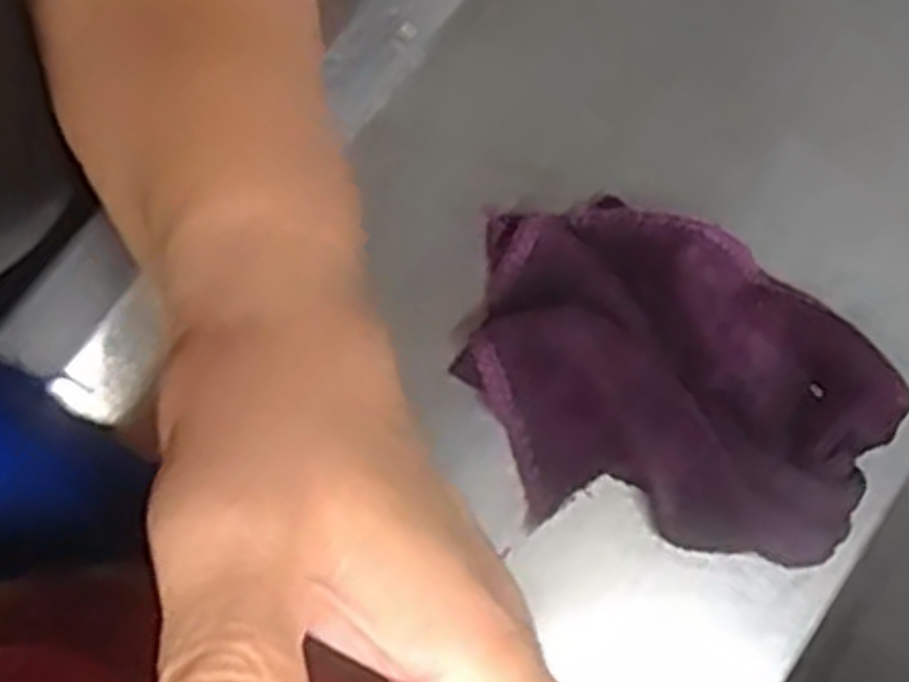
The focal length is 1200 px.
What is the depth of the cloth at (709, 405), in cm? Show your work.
Edges: (469, 332), (889, 441)
Actual size ≈ 11.6 cm
Size in the image = √((889 - 469)² + (441 - 332)²) = 434 px
Depth = focal length · actual size / size in the image = 1200 · 11.6 / 434 = 32.1 cm
